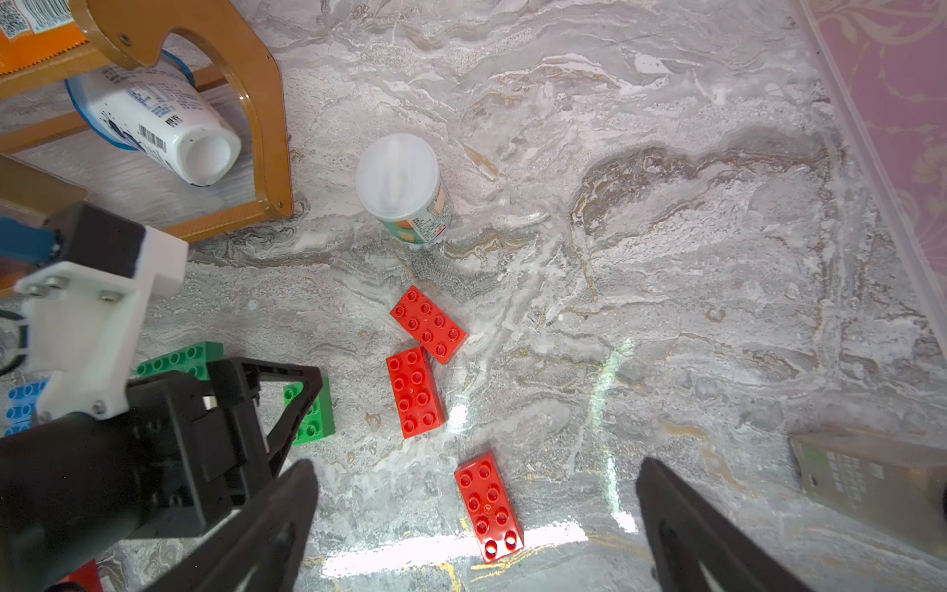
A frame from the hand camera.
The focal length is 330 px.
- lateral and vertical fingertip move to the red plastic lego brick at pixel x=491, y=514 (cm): right: 1.2, then down: 16.6
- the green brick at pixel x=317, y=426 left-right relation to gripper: left
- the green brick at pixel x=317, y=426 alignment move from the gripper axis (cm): left: 13.3, then down: 13.2
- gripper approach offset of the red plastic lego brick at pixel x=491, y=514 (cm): 9.1
